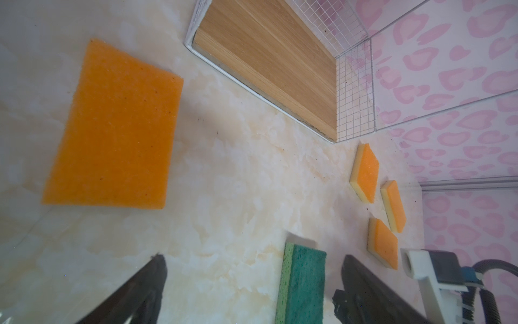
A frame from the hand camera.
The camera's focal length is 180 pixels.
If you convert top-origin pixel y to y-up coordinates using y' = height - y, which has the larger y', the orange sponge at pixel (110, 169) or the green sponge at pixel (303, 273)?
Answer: the orange sponge
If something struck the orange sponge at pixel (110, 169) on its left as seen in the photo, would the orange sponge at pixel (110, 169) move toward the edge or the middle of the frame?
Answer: the middle
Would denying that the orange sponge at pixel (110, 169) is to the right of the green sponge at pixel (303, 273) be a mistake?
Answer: no
